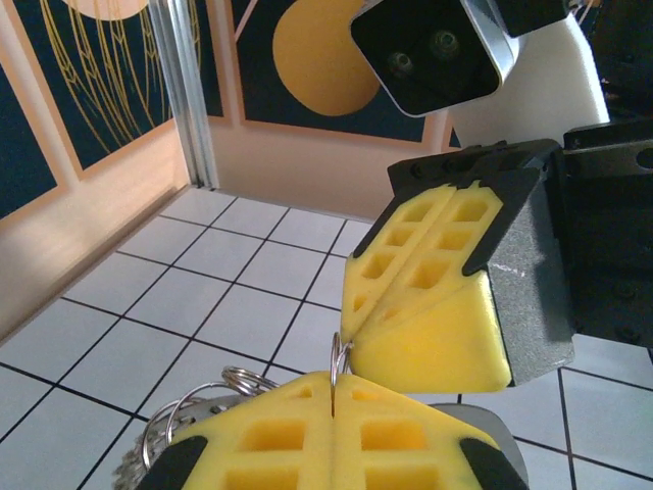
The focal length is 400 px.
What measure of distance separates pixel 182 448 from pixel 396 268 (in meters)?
0.074

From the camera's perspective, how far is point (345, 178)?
713 mm

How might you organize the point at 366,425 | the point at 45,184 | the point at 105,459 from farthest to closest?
the point at 45,184 → the point at 105,459 → the point at 366,425

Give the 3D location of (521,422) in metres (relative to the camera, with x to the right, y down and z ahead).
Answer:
(0.192, 0.170, 0.390)

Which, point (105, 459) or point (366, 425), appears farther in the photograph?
point (105, 459)

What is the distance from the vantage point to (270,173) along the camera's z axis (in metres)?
0.759

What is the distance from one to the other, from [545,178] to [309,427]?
91 millimetres

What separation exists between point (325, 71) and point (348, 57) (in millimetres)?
42

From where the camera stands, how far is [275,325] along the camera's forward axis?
48.5cm

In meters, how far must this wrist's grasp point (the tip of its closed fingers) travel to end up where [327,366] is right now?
0.358

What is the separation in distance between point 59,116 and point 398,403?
1.916 ft

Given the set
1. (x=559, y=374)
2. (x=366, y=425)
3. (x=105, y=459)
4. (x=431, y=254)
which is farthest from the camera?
(x=559, y=374)

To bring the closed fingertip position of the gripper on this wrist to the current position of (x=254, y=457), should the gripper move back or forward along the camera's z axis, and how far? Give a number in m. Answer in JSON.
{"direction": "back", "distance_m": 0.034}

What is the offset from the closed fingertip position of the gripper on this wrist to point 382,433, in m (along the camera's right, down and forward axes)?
(0.009, -0.001, -0.021)

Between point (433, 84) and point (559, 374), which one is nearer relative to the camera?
point (433, 84)

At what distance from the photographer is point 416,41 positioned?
126mm

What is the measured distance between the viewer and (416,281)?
4.36 inches

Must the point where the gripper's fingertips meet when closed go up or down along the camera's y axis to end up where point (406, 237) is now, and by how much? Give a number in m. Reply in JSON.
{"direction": "up", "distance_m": 0.037}

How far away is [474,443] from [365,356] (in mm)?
44

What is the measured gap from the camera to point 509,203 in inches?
4.25

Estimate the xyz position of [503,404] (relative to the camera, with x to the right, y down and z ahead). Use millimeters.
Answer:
(181, 159, 404)

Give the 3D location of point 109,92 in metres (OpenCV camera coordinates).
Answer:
(-0.305, -0.220, 0.567)

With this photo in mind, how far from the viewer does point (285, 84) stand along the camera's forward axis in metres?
0.648

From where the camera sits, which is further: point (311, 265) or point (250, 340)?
point (311, 265)

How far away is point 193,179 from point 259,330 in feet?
1.393

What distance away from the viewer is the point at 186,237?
619 mm

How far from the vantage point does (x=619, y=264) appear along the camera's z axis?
0.403 ft
